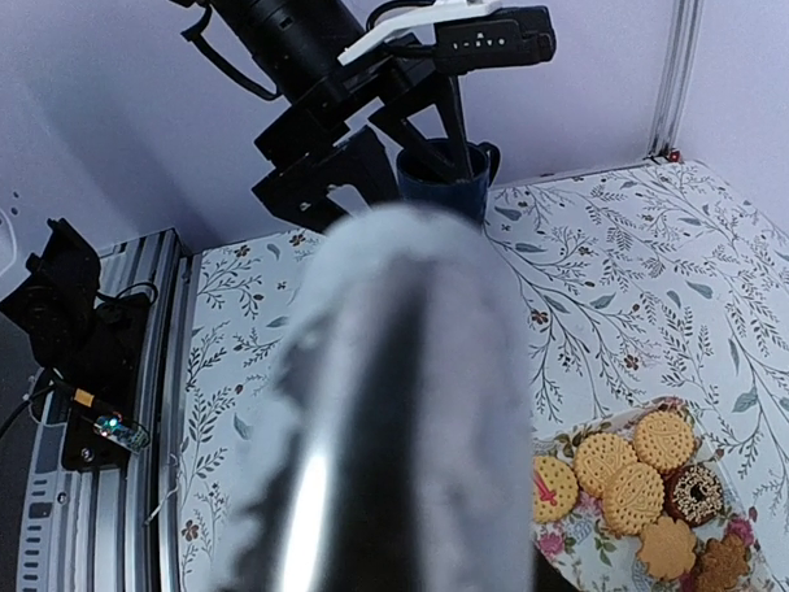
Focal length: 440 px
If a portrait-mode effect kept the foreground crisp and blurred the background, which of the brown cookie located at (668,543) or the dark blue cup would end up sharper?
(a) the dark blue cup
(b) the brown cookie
(b)
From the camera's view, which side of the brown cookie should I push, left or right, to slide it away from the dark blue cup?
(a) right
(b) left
(b)
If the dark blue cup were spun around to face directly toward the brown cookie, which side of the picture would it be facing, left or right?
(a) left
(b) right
(b)
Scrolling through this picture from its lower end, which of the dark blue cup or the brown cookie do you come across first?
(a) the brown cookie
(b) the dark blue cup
(a)
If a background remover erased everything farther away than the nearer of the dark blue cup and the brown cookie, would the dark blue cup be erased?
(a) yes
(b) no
(a)
